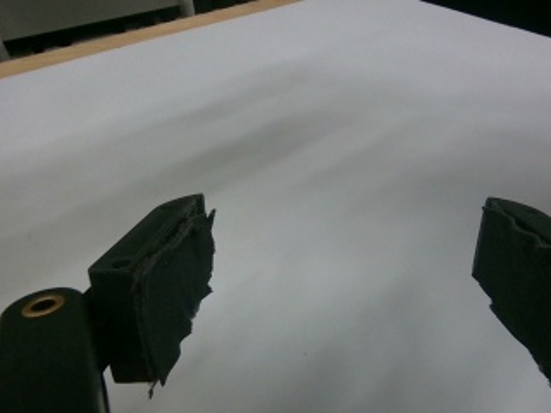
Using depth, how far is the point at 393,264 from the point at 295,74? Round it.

9 inches

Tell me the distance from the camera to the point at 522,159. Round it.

10 inches

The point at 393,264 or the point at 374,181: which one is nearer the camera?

The point at 393,264

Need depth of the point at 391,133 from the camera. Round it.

11 inches

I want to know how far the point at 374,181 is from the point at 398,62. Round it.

8 inches

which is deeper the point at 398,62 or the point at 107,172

The point at 398,62

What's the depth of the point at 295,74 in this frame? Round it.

15 inches

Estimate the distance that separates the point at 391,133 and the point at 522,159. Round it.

4 inches

